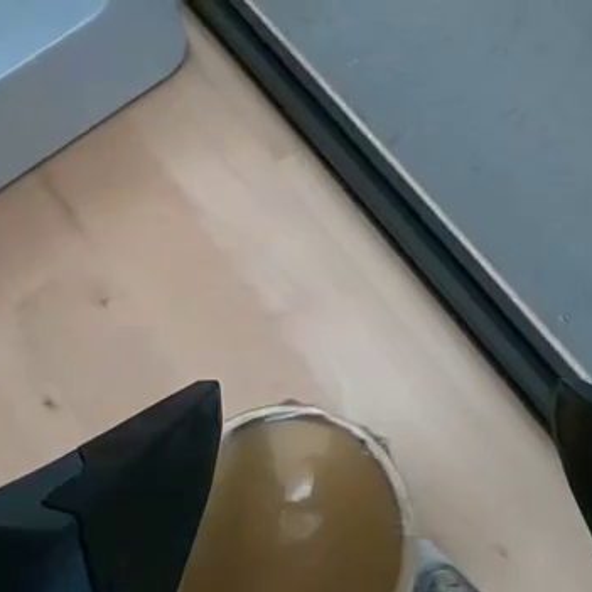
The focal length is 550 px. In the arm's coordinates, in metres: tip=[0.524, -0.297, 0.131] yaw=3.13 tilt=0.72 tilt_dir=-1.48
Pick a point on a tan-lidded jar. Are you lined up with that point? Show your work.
Tan-lidded jar: pixel (302, 505)
Going straight down, the gripper lands at: (390, 456)
Gap right in the picture ≈ -0.020 m
Gap up in the picture ≈ -0.020 m
Picture right, in the arm's axes = (cos(yaw), sin(yaw)) = (cos(3.13), sin(3.13)) = (-1.000, 0.012)
Picture up, in the arm's axes = (-sin(yaw), cos(yaw)) = (-0.012, -1.000)
Move = gap right × picture right + gap up × picture up = -0.020 × (-1.000, 0.012) + (-0.020) × (-0.012, -1.000) = (0.020, 0.020) m
Target = tip + move = (0.524, -0.297) + (0.020, 0.020) = (0.544, -0.277) m
Distance to move = √(0.020² + 0.020²) = 0.028 m
Lined up (within 0.02 m)? 0.028 ≥ 0.02, so no
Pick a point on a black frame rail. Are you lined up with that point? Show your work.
Black frame rail: pixel (383, 221)
Going straight down, the gripper lands at: (390, 456)
Gap right in the picture ≈ 0.000 m
Gap up in the picture ≈ 0.102 m
Picture right, in the arm's axes = (cos(yaw), sin(yaw)) = (cos(3.13), sin(3.13)) = (-1.000, 0.012)
Picture up, in the arm's axes = (-sin(yaw), cos(yaw)) = (-0.012, -1.000)
Move = gap right × picture right + gap up × picture up = 0.000 × (-1.000, 0.012) + 0.102 × (-0.012, -1.000) = (-0.001, -0.102) m
Target = tip + move = (0.524, -0.297) + (-0.001, -0.102) = (0.523, -0.399) m
Distance to move = √((-0.001)² + (-0.102)²) = 0.102 m
Lined up (within 0.02 m)? 0.102 ≥ 0.02, so no
